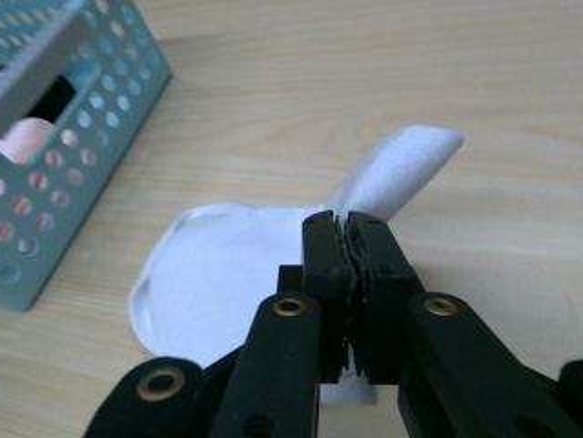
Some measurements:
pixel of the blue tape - no blue tape in view
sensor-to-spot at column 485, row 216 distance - 168 millimetres
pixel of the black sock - black sock not found
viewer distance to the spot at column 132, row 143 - 265 millimetres
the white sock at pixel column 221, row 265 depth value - 188 millimetres
